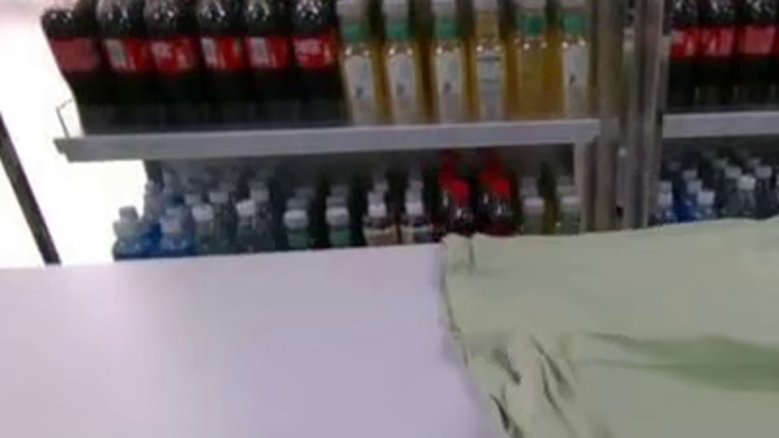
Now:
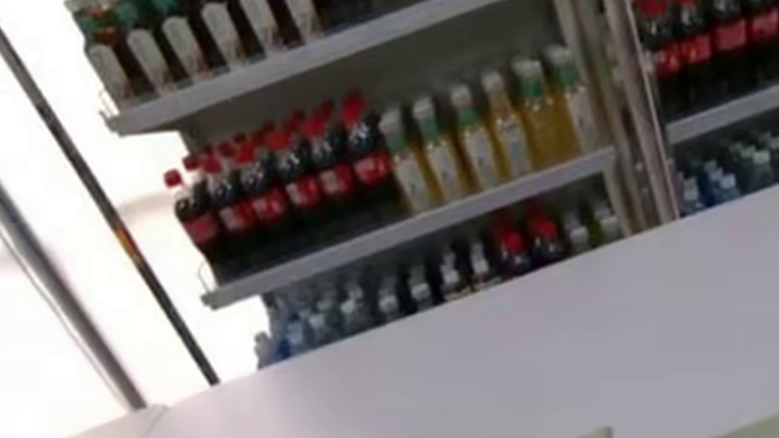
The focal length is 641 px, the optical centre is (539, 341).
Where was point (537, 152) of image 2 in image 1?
[514, 98]
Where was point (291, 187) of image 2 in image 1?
[208, 41]
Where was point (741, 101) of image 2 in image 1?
[745, 115]
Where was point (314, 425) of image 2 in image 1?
[101, 383]
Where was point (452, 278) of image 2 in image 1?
[378, 211]
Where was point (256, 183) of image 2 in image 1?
[163, 21]
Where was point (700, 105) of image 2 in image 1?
[703, 105]
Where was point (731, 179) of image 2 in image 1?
[710, 196]
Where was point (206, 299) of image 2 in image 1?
[62, 145]
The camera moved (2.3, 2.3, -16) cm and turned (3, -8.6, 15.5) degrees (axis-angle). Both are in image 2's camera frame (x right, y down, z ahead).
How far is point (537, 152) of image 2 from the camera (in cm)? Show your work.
In image 1: (514, 98)
Lens distortion: small
Without the rotation = (514, 98) rotated by (-3, 8.6, -15.5) degrees = (550, 138)
Disparity in y = 138 - 152 = -14 px
Pixels from centre = 138 - 341 = -203 px
Depth = (focal length * move down - pixels from centre * move ahead) / disparity = (641 * 2.3 - (-203) * (-16)) / (-14) = (1474.3 - 3248) / (-14) = -1773.7 / (-14) = 126.7 cm
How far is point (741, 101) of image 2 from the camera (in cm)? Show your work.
In image 1: (745, 115)
Lens distortion: small
Without the rotation = (745, 115) rotated by (-3, 8.6, -15.5) degrees = (783, 80)
Disparity in x = 783 - 741 = 42 px
Pixels from centre = 783 - 539 = 244 px
Depth = (focal length * move right - pixels from centre * move ahead) / disparity = (641 * 2.3 - 244 * (-16)) / 42 = (1474.3 - (-3904)) / 42 = 5378.3 / 42 = 128.1 cm
